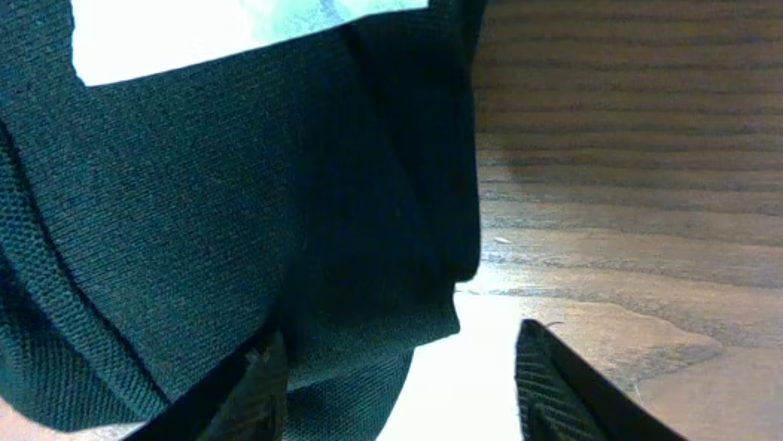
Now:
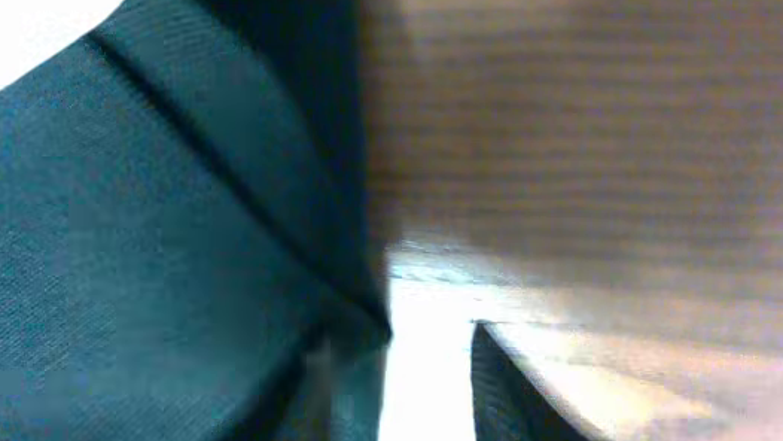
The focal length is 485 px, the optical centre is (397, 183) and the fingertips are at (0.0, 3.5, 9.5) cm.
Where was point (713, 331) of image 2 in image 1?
[704, 272]
